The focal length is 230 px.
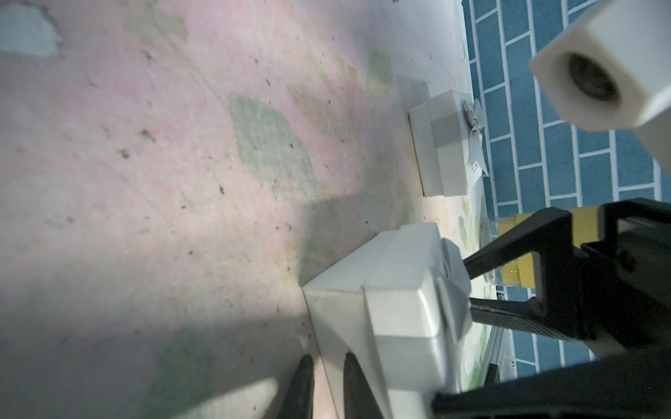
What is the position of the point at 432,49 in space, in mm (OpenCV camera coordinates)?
(115, -181, 258)

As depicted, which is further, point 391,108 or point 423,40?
point 423,40

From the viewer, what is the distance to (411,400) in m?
0.085

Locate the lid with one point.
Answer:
(402, 290)

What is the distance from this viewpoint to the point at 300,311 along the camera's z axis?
95 millimetres

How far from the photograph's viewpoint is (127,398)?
0.055 m

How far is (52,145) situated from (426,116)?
20.4 cm

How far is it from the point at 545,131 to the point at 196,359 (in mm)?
590

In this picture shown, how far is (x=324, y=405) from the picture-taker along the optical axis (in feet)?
0.331

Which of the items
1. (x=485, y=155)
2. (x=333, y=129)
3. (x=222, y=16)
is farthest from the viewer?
(x=485, y=155)

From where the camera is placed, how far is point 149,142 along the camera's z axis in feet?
0.205

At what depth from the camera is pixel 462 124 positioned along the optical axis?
179 mm

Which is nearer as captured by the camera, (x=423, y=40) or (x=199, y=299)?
(x=199, y=299)

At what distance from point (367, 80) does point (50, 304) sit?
0.540 ft

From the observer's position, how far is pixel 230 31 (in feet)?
0.268

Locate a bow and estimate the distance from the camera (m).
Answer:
(473, 119), 0.189 m

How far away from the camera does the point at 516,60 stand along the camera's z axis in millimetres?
429

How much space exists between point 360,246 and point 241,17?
0.102 meters

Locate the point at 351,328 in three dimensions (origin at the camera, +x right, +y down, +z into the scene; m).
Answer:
(0.009, 0.037, 0.090)
